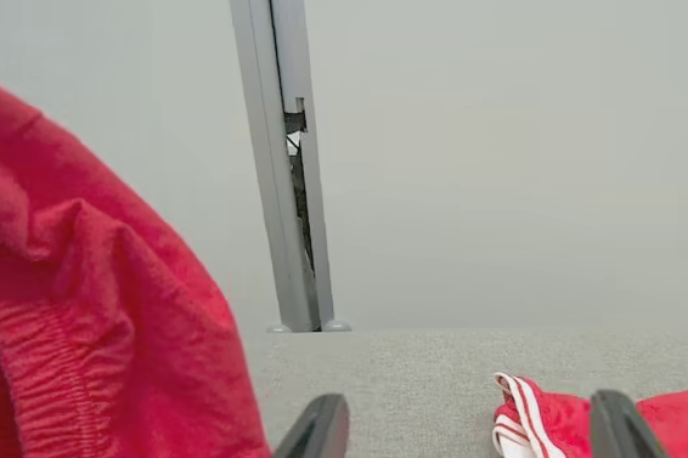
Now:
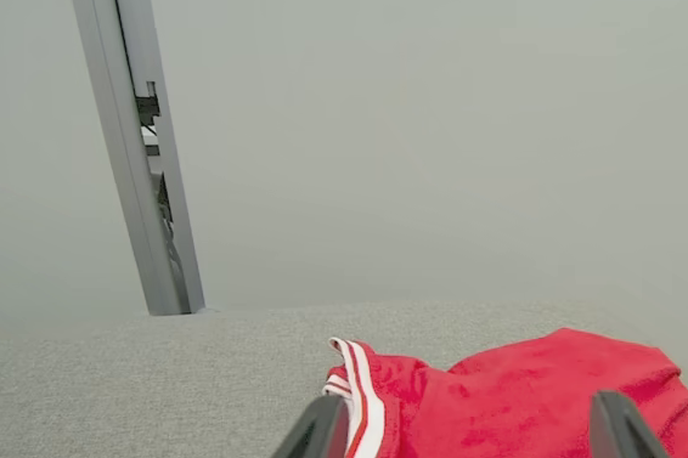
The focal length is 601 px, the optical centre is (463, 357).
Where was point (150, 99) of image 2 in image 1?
[297, 114]
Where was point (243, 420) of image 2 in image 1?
[405, 456]
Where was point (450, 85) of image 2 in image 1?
[593, 99]
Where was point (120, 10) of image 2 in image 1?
[274, 27]
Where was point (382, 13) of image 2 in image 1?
[528, 27]
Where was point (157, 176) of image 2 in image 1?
[299, 190]
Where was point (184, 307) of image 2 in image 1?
[314, 320]
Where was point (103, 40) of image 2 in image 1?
[257, 57]
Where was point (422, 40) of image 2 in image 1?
[568, 53]
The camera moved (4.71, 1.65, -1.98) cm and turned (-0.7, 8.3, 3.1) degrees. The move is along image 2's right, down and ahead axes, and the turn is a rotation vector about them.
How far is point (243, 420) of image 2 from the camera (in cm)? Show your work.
In image 1: (405, 456)
Lens distortion: small
With the camera's turn undone = (405, 456) rotated by (0.7, -8.3, -3.1) degrees = (321, 456)
Parallax in x = 321 - 243 = 78 px
Pixels from centre = 321 - 463 = -142 px
Depth = (focal length * move right - pixels from centre * move ahead) / parallax = (601 * 4.71 - (-142) * (-1.98)) / 78 = (2830.71 - 281.16) / 78 = 2549.55 / 78 = 32.7 cm
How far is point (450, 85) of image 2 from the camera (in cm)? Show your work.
In image 1: (593, 99)
Lens distortion: small
With the camera's turn undone = (593, 99) rotated by (0.7, -8.3, -3.1) degrees = (490, 91)
Parallax in x = 490 - 450 = 40 px
Pixels from centre = 490 - 463 = 27 px
Depth = (focal length * move right - pixels from centre * move ahead) / parallax = (601 * 4.71 - 27 * (-1.98)) / 40 = (2830.71 - (-53.46)) / 40 = 2884.17 / 40 = 72.1 cm
